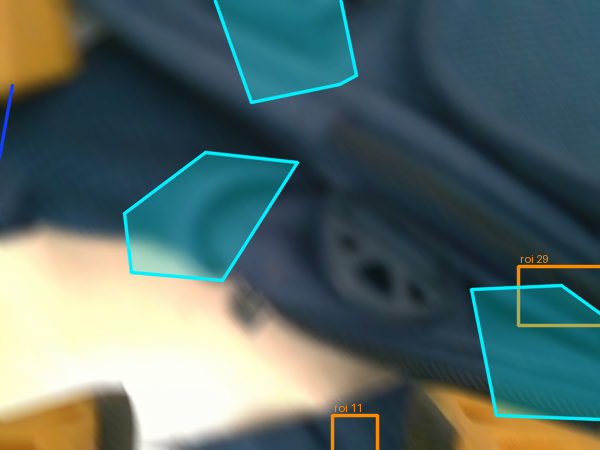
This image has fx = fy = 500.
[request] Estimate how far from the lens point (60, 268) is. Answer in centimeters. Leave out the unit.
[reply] 22.0
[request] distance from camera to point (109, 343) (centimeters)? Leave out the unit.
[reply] 20.8
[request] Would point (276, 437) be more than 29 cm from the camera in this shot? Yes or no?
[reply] no
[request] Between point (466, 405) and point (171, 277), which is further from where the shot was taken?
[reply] point (171, 277)
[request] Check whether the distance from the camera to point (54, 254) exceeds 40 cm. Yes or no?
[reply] no
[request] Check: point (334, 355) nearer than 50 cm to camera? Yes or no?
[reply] yes
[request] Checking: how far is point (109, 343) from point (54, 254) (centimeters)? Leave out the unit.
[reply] 5.1
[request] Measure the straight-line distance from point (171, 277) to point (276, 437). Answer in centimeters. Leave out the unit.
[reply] 7.9
